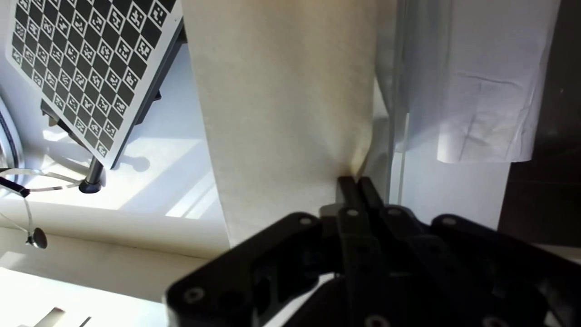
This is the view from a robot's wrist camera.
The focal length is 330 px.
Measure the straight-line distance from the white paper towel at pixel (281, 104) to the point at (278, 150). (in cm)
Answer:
2.6 centimetres.
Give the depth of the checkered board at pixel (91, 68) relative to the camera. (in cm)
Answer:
36.1 centimetres.
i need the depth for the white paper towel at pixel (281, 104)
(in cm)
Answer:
16.8 centimetres.
